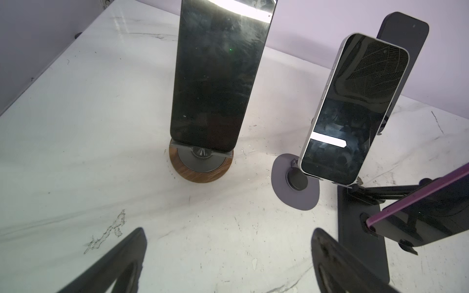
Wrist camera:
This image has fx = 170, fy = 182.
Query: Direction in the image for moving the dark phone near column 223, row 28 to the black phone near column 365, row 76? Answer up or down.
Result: down
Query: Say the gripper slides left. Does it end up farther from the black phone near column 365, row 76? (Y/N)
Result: Y
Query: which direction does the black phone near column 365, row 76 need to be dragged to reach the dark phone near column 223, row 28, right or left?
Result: left
